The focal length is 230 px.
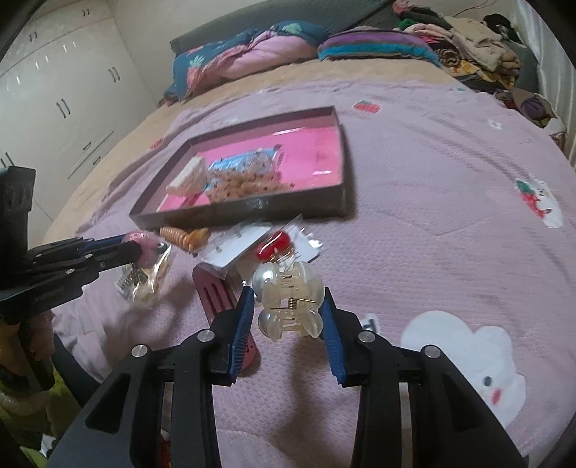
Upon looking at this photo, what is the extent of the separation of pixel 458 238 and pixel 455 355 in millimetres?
108

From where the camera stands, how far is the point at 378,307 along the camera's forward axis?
156 millimetres

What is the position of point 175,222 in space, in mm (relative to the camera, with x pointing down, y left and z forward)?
(-15, 146, 267)

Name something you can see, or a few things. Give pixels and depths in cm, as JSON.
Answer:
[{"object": "lilac quilt", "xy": [415, 224], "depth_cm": 19.1}]

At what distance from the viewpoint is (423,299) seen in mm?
147

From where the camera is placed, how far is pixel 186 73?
1.018 m

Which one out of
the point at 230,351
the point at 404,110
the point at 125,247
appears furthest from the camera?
the point at 404,110

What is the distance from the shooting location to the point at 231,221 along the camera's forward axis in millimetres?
250

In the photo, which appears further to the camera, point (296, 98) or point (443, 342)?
point (296, 98)

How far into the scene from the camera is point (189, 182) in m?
0.302

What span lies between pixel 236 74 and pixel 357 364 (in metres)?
1.427

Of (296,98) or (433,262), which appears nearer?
(433,262)

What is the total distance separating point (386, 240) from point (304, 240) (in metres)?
0.076

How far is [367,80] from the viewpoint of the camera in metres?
0.506

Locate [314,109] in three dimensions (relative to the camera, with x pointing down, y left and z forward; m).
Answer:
(-0.217, -0.047, 0.349)

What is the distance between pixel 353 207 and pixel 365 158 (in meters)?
0.090

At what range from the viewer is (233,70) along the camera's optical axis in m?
1.024

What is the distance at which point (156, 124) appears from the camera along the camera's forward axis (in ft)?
3.128
